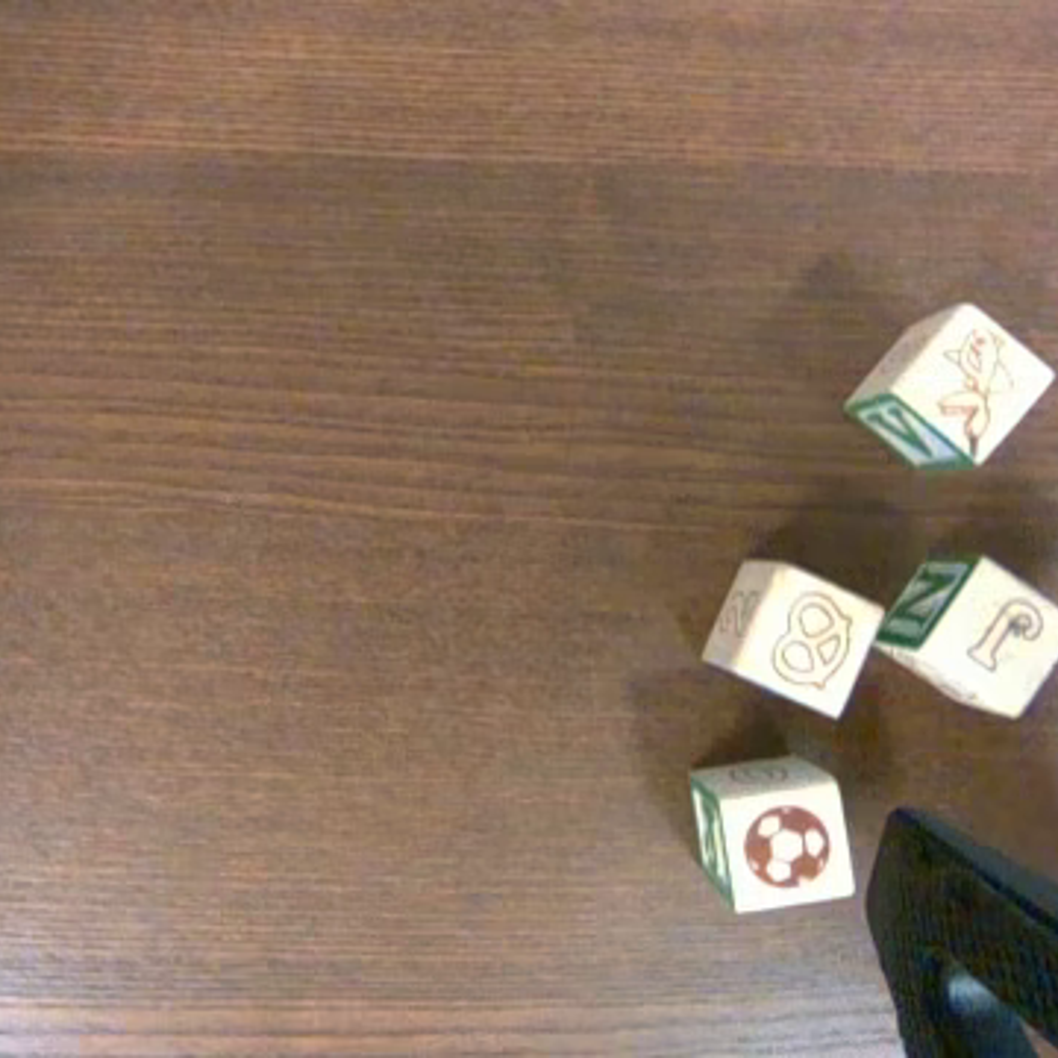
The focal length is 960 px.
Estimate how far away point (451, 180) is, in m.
0.276
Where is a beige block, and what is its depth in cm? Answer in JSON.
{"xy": [792, 636], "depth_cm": 24.0}
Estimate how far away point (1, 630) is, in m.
0.275
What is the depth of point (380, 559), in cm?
27.4
